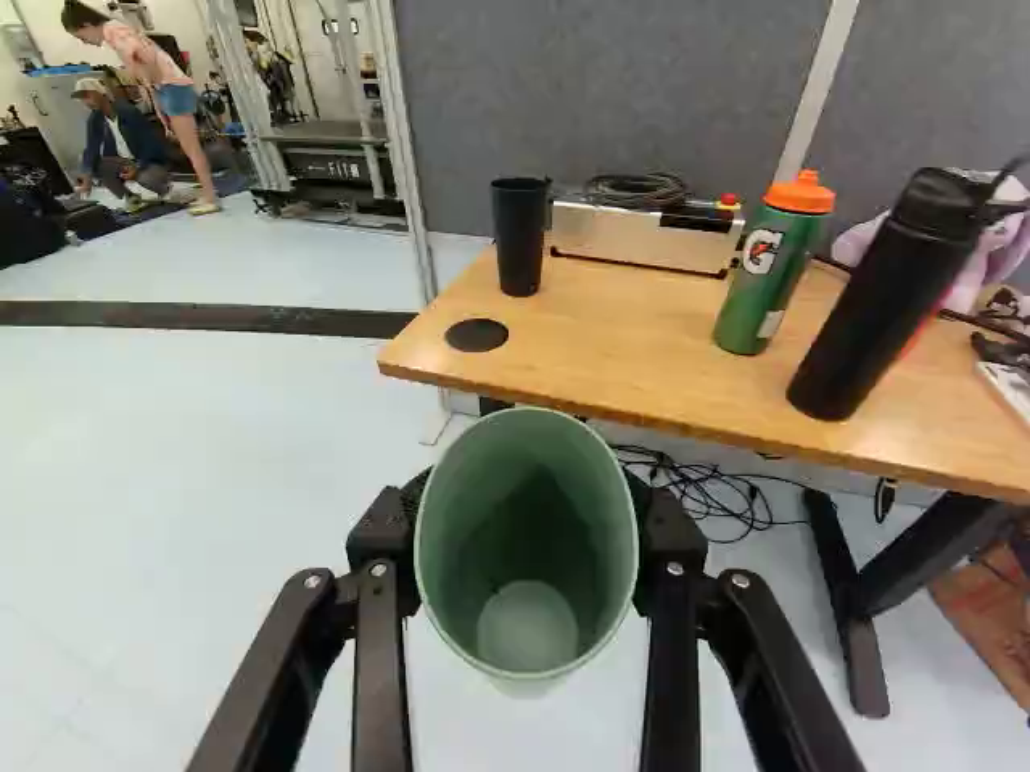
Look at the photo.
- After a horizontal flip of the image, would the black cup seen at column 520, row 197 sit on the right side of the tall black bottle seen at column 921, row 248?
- yes
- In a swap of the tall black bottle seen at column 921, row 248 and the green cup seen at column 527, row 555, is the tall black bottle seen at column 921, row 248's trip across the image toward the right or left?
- left
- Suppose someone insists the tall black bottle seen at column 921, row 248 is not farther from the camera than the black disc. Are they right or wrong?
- right
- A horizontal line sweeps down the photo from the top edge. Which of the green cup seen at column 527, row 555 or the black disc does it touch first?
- the black disc
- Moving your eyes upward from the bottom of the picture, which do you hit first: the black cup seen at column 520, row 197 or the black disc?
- the black disc
